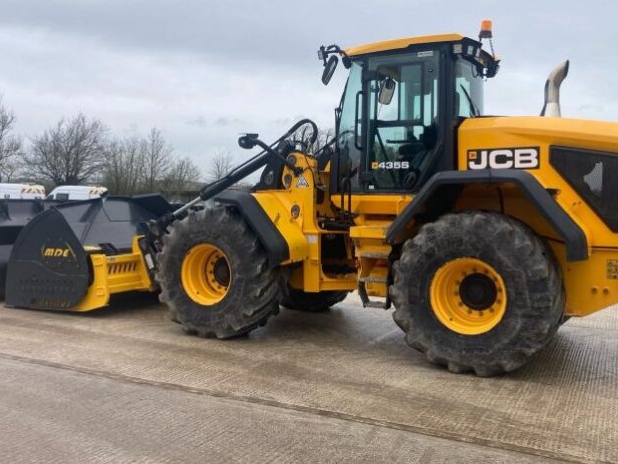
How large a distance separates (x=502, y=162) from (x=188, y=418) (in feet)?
10.5

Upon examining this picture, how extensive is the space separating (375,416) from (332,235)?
2741mm

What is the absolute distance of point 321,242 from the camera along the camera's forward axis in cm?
675

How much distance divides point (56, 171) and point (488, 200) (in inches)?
1809

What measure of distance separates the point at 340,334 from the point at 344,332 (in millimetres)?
112

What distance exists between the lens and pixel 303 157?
6.80m

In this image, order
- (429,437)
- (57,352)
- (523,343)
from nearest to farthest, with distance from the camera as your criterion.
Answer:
(429,437) < (523,343) < (57,352)

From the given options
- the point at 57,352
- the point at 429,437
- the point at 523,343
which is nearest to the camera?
the point at 429,437

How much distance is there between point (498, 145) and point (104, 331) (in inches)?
171

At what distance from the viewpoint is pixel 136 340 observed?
21.6 ft

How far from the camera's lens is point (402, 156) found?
6019mm

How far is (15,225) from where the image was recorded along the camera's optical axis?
8743 mm

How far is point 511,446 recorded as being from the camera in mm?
3895

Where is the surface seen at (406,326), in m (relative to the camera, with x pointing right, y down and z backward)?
(0.80, 0.78, -5.49)

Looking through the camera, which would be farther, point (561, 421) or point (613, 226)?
point (613, 226)

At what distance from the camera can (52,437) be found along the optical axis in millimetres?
4018

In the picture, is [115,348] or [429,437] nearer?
[429,437]

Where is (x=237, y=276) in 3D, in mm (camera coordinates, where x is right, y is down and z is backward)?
(-690, 426, -6408)

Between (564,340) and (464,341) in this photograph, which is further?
(564,340)

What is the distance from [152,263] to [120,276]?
0.39 meters

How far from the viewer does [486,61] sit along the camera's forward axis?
6.36 metres

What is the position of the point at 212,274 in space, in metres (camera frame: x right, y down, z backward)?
(-1.00, 0.44, -6.92)

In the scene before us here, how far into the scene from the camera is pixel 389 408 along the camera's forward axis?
179 inches
